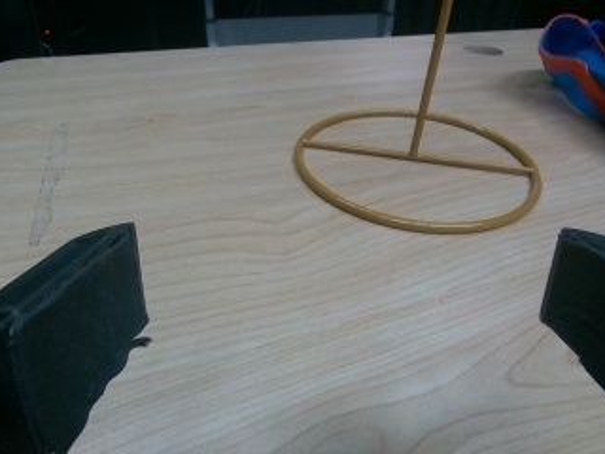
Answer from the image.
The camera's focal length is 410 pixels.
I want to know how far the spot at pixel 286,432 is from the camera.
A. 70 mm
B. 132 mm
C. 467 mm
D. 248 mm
B. 132 mm
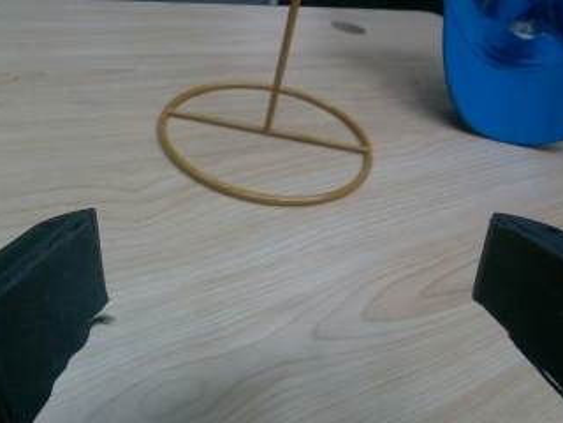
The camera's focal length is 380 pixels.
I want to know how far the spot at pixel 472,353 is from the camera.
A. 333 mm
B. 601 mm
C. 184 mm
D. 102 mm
C. 184 mm
